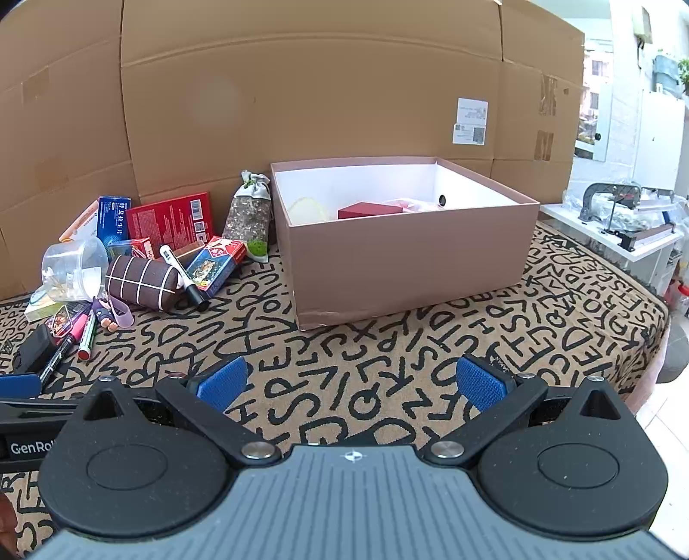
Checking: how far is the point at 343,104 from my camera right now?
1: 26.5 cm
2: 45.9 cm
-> 2
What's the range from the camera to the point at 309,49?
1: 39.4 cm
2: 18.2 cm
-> 1
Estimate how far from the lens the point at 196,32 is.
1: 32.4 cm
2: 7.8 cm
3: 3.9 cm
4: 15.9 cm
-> 1
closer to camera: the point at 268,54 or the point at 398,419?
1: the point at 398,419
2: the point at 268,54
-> 1
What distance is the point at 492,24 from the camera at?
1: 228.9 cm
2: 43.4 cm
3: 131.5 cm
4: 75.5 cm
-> 2
